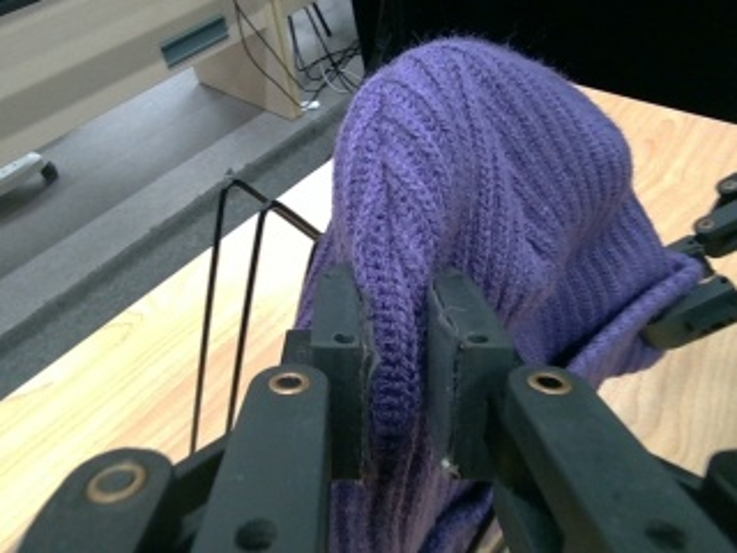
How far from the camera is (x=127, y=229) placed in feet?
4.572

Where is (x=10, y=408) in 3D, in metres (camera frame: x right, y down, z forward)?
(-0.262, 0.097, 0.348)

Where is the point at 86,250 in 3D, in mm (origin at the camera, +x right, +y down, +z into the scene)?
(-789, -74, 1347)

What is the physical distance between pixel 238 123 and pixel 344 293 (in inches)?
69.94

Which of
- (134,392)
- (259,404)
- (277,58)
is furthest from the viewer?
(277,58)

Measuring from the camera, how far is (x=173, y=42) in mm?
1288

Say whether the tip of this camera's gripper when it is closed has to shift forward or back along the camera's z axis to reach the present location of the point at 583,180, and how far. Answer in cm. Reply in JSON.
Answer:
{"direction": "forward", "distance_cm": 2.6}

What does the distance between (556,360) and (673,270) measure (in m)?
0.084

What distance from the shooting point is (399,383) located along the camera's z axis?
0.302 feet

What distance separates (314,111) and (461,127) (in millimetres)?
1731

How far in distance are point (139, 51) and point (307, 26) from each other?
107.9 centimetres

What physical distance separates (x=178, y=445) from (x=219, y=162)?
139.0 centimetres

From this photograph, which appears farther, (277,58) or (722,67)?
(277,58)

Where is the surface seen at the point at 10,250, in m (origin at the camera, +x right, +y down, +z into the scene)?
(-1.034, -0.077, 1.375)

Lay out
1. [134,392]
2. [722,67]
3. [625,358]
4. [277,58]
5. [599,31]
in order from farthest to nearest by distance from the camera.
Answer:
[277,58] → [599,31] → [722,67] → [134,392] → [625,358]

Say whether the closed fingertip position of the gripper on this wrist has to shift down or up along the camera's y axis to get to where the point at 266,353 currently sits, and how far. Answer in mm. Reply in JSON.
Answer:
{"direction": "down", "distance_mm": 49}

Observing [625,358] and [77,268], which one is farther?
[77,268]

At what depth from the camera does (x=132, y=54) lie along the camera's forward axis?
1218 millimetres

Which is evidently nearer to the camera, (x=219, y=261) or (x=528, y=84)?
(x=528, y=84)

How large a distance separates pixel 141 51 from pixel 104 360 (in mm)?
1132

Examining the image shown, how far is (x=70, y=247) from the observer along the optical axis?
4.455ft

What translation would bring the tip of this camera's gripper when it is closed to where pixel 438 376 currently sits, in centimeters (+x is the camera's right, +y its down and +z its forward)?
(0.9, 1.0, -2.6)

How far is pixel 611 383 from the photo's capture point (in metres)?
0.327

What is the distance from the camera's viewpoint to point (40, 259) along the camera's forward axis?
1.338 m

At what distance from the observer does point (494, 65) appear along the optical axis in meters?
0.126

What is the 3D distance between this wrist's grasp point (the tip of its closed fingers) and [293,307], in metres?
0.285

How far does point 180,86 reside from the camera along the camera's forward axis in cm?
195.6
